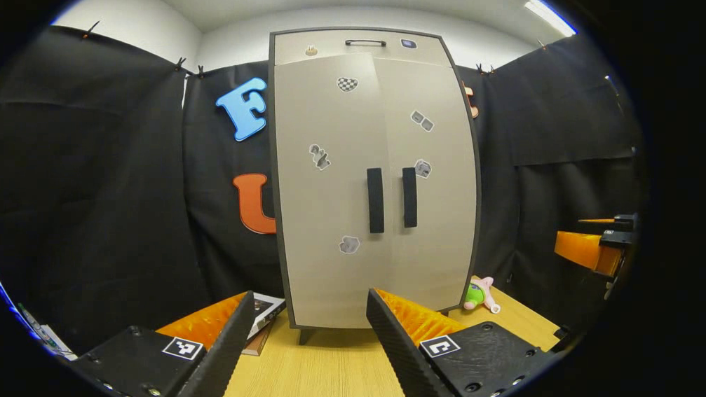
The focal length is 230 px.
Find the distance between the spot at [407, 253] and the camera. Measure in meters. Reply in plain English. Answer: From the viewpoint of this photo, the spot at [407, 253] is 0.480 meters away.
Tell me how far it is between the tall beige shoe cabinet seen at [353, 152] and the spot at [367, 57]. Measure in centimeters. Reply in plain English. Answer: Taking depth into account, the tall beige shoe cabinet seen at [353, 152] and the spot at [367, 57] are 24.7 centimeters apart.
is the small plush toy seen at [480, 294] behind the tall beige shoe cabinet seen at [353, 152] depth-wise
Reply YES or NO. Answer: YES.
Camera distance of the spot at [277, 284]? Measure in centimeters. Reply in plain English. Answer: Relative to the camera, the spot at [277, 284] sits at a depth of 91.9 centimeters.
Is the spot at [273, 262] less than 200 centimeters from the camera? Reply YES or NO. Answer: YES.
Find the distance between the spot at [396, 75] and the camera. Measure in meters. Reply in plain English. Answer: The spot at [396, 75] has a depth from the camera of 0.436 meters.
